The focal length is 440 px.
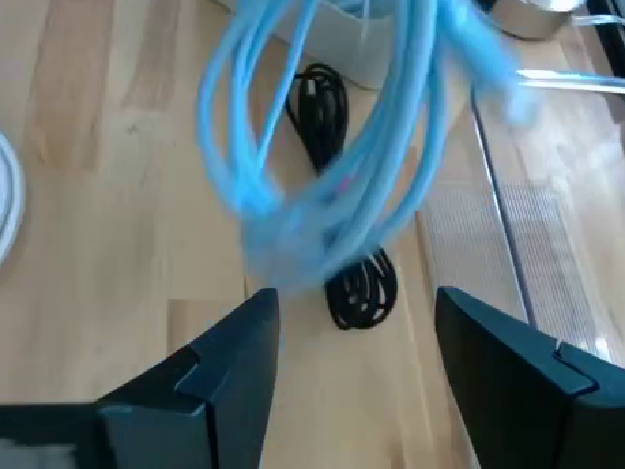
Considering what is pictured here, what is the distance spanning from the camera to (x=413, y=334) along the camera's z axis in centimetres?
28.0

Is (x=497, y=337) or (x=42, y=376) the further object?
(x=42, y=376)

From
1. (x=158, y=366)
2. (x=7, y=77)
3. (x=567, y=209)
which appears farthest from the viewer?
(x=567, y=209)

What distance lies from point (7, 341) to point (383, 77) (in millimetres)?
288

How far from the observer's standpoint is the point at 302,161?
30.9 centimetres

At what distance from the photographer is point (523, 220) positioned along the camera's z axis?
33.2cm

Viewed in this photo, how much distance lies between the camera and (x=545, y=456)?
6.4 cm

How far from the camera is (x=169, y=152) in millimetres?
291

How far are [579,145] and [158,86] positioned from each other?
34.3 cm

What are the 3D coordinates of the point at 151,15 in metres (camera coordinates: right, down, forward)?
(-0.117, -0.159, 0.327)

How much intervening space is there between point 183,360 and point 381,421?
0.707 feet

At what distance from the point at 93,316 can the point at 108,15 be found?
0.215 metres

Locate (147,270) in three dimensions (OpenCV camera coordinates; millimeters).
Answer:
(-95, 21, 260)

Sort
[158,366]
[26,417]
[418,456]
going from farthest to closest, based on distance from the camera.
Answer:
[418,456], [158,366], [26,417]

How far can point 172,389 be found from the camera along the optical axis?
0.202 ft

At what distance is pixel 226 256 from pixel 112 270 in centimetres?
6.4

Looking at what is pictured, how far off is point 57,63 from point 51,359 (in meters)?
0.191

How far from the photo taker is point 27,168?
0.878ft

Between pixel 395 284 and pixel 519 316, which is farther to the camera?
pixel 519 316

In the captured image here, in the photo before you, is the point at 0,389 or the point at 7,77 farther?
the point at 7,77

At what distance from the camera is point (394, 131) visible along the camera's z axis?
0.128 metres

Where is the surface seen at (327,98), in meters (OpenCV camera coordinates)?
(0.011, -0.096, 0.316)

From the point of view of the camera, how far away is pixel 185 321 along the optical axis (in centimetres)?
25.5
